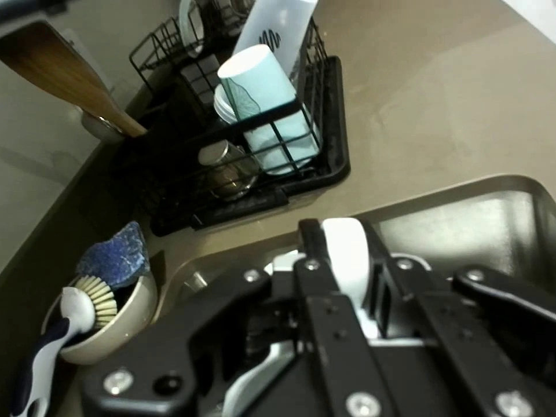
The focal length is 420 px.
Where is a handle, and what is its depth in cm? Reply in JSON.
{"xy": [350, 260], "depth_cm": 14.3}
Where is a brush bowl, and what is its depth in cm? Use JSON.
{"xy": [119, 324], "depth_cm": 42.9}
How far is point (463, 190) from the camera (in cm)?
41.1
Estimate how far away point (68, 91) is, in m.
0.465
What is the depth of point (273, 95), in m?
0.472
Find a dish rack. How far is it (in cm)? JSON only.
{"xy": [341, 145], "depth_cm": 54.1}
